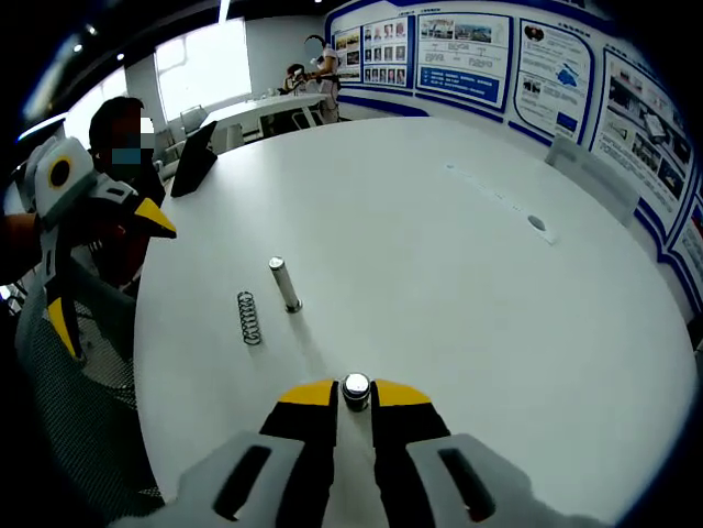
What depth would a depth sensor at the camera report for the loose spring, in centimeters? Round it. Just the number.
19

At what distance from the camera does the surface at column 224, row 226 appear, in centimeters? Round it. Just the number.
30

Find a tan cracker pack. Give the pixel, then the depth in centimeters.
not in frame

